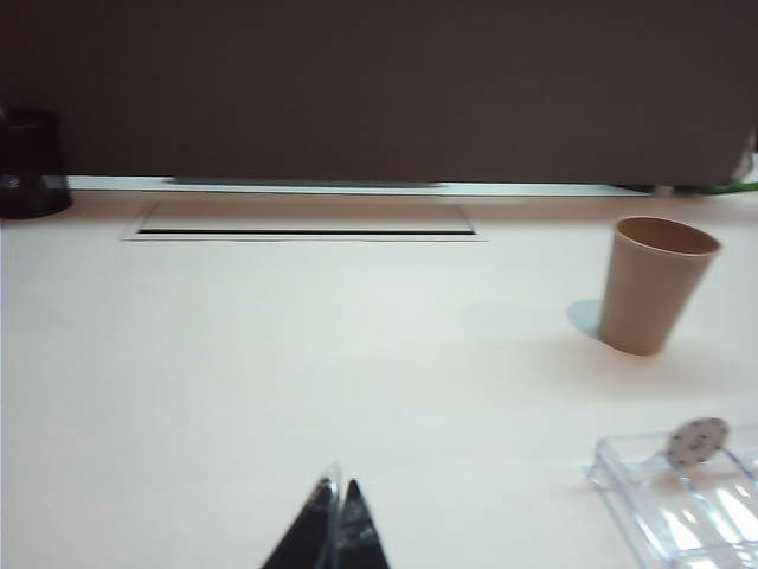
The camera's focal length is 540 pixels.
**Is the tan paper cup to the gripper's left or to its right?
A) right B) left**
A) right

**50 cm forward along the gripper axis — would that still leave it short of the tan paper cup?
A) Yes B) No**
B) No

